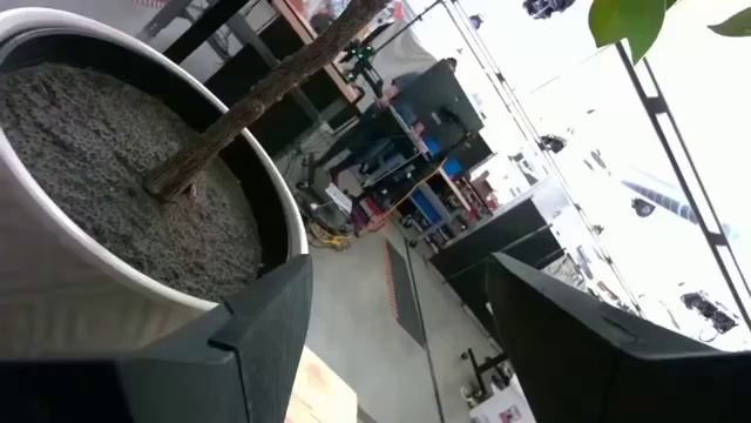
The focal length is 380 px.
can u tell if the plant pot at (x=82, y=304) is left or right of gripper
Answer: Hmm, left.
